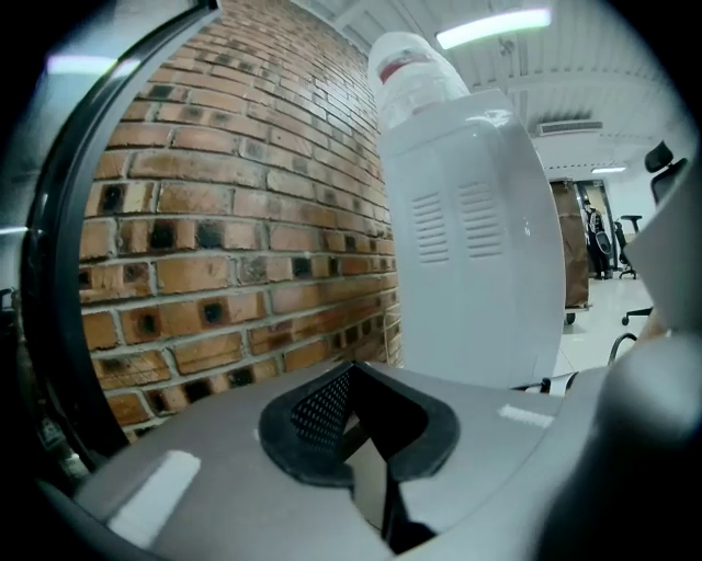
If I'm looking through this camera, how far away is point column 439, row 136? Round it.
21 centimetres

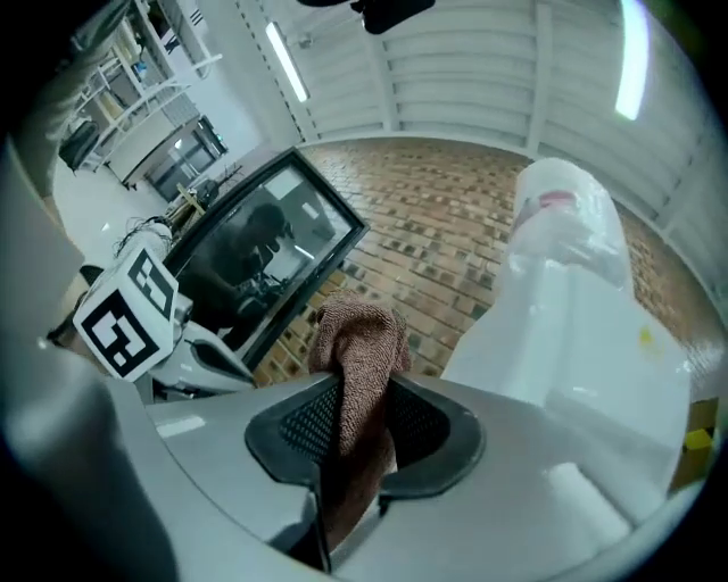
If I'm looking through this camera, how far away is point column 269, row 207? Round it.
44 centimetres

